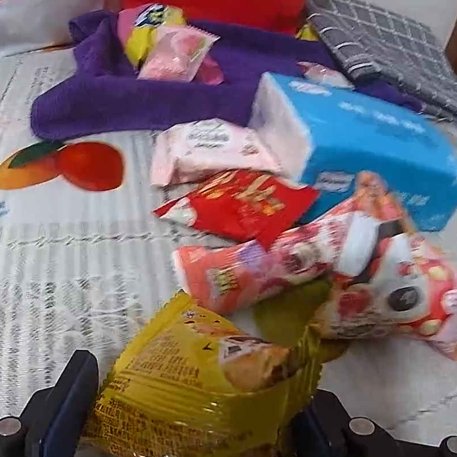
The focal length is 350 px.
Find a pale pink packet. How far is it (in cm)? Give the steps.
Position in the image: (207, 144)
Opposite edges: (152, 157), (263, 144)
Size in the image = √((263 - 152)² + (157 - 144)²) = 112 px
Real size ≈ 6.7 cm
Distance from the camera = focal length × real size / size in the image = 350 × 6.7 / 112 = 20.9 cm
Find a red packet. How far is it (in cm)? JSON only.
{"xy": [241, 205], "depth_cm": 15.3}
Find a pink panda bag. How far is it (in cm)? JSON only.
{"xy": [390, 293], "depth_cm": 13.1}
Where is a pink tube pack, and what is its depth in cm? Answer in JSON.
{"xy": [248, 265], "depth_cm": 14.8}
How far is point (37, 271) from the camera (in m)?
0.152
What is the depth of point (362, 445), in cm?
6.5
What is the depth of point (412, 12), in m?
0.428
